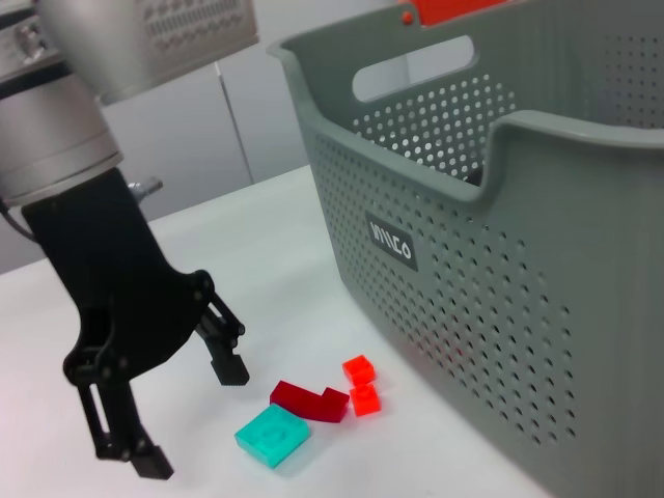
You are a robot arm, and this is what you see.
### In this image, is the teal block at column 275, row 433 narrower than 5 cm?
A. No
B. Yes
B

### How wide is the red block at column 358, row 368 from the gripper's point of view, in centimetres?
1.8 cm.

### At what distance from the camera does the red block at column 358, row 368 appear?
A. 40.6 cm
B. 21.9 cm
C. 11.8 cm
A

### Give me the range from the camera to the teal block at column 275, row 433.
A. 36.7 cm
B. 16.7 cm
A

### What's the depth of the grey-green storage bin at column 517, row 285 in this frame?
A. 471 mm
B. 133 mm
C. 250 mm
C

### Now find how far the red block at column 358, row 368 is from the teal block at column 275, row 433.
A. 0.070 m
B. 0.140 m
A

